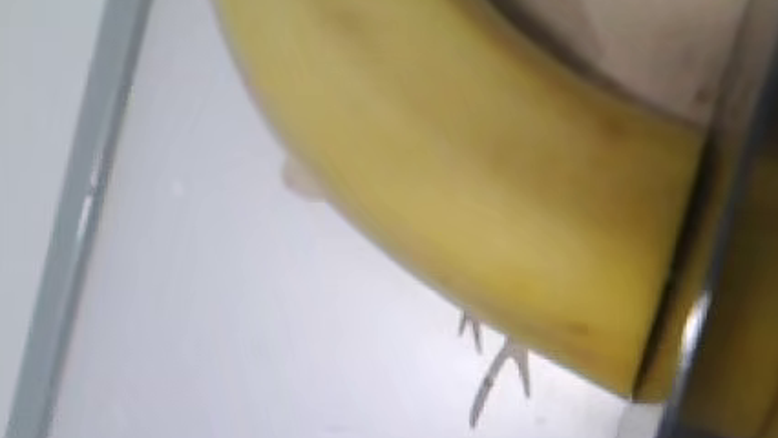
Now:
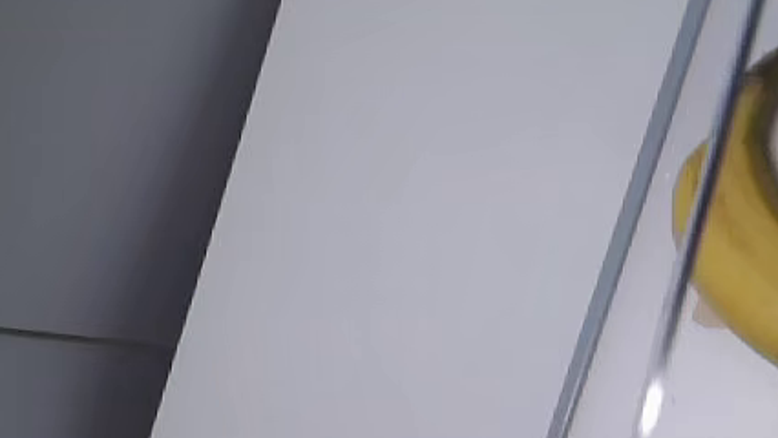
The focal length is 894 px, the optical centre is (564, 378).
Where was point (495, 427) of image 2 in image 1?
out of view
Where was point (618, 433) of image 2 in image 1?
[149, 404]
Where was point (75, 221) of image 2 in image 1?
out of view
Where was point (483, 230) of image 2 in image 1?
out of view
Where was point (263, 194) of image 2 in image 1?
out of view
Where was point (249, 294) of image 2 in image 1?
out of view
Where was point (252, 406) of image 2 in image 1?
out of view
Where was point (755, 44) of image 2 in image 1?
out of view
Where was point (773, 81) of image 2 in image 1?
out of view
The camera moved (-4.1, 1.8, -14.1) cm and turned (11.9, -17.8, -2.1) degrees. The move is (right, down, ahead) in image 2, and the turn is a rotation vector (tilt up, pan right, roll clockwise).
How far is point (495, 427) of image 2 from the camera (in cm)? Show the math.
In image 1: out of view, so can't triangulate
Estimated depth ≈ 33.9 cm
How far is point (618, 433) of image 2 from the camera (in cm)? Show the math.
In image 1: (149, 404)
Lens distortion: small
Corrected for the turn = (149, 404) rotated by (-11.9, 17.8, 2.1) degrees = (443, 575)
Shift in x = 443 − 618 = -175 px
Pixels from centre = 443 − 564 = -121 px
Depth = (focal length × move right − pixels from centre × move ahead) / shift = (894 × (-4.1) − (-121) × (-14.1)) / (-175) = (-3665.4 − 1706.1) / (-175) = -5371.5 / (-175) = 30.7 cm
